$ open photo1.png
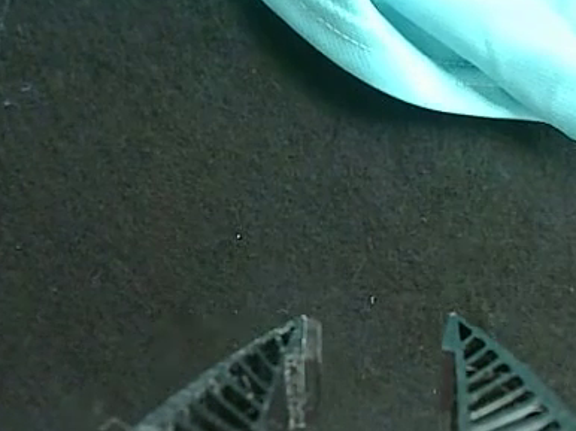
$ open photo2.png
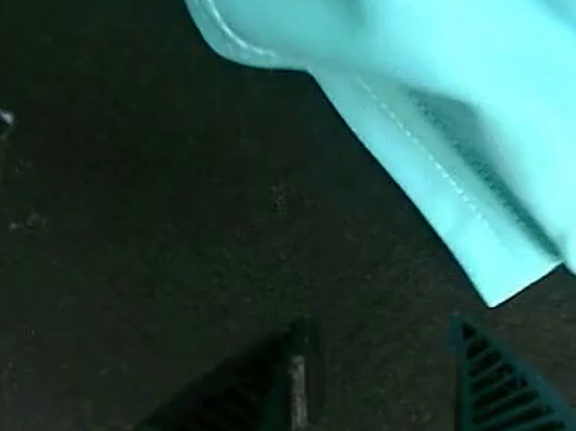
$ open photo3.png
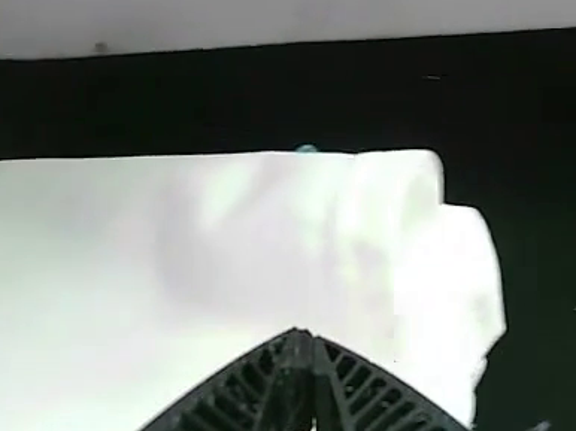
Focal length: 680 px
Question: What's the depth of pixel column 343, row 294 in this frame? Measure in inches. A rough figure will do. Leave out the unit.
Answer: 10

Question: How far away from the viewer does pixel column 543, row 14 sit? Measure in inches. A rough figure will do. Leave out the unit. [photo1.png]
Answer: 8

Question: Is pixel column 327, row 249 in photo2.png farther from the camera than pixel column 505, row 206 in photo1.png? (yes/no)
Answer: No

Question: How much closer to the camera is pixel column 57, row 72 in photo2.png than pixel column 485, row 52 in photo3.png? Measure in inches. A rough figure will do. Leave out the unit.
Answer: 6

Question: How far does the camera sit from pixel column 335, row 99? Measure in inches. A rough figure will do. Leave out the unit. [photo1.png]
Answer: 9

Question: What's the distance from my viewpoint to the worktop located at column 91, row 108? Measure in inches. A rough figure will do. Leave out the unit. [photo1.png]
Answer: 8

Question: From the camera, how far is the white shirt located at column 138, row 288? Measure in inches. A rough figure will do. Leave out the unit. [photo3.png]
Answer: 10

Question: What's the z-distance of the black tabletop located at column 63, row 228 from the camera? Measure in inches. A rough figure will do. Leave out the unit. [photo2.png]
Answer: 8

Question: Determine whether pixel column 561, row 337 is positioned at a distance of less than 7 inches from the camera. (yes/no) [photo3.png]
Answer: No

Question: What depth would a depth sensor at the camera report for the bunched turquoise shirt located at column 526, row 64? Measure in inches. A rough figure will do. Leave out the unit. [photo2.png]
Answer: 6

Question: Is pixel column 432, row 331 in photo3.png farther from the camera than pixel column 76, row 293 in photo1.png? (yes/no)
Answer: Yes

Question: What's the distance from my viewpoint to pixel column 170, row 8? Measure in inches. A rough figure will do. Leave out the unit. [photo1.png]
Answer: 8

